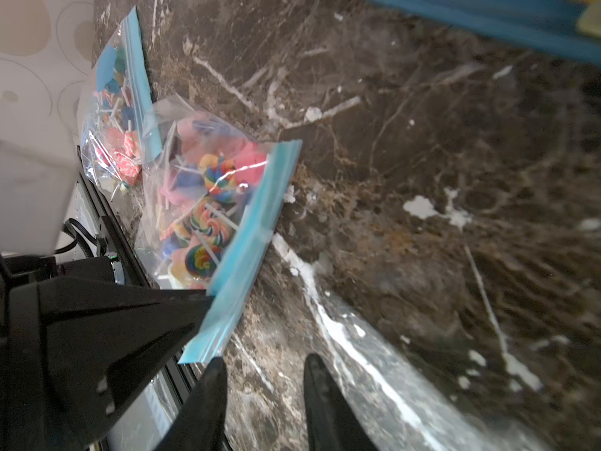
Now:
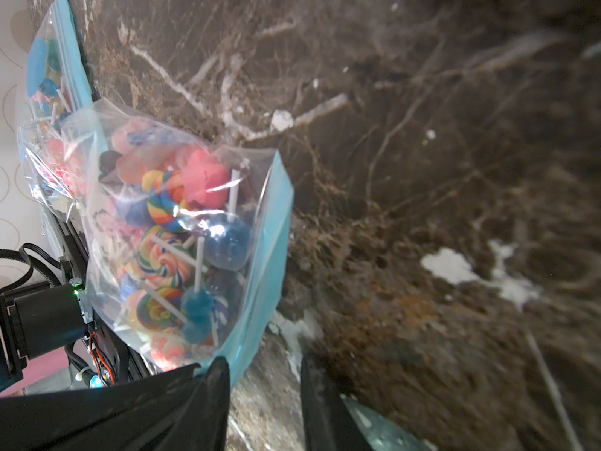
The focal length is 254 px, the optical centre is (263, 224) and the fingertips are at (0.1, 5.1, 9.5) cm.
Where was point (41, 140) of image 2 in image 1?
[100, 129]
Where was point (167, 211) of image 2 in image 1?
[219, 185]
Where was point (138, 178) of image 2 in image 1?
[197, 159]
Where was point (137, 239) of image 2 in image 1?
[187, 206]
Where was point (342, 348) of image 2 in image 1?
[346, 277]
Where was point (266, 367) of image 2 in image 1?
[285, 305]
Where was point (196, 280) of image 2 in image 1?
[234, 240]
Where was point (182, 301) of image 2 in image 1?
[221, 255]
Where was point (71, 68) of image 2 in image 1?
[135, 71]
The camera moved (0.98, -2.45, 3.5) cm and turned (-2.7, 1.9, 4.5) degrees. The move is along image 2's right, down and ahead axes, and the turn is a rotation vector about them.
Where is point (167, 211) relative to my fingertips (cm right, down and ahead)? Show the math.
Same point in image 1: (219, 185)
Lens distortion: small, but non-square pixels can throw off triangulation
Depth: about 11.6 cm
Right of the camera = (x - centre x) * depth / focal length = (167 - 263) * 11.6 / 254 = -4.4 cm
Down from the camera = (y - centre y) * depth / focal length = (211 - 224) * 11.6 / 254 = -0.6 cm
From the fingertips = (right, down, depth) - fingertips = (-4.4, -0.6, 11.6) - (0.1, 5.1, 9.5) = (-4.5, -5.7, 2.1) cm
Between the fingers? no
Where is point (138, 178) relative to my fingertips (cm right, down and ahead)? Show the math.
Same point in image 1: (197, 159)
Lens distortion: small
With the camera's turn undone = (197, 159) rotated by (2.7, -1.9, -4.5) degrees = (182, 151)
Disparity in x = 182 - 138 = 44 px
Pixels from centre = 182 - 263 = -81 px
Depth = (focal length * move right - pixels from centre * move ahead) / disparity = (254 * 0.98 - (-81) * 3.5) / 44 = (248.92 - (-283.5)) / 44 = 532.42 / 44 = 12.1 cm
Right of the camera: about -6.0 cm
Down from the camera: about -2.0 cm
From the fingertips = (right, down, depth) - fingertips = (-6.0, -2.0, 12.1) - (0.1, 5.1, 9.5) = (-6.1, -7.1, 2.6) cm
Between the fingers? no
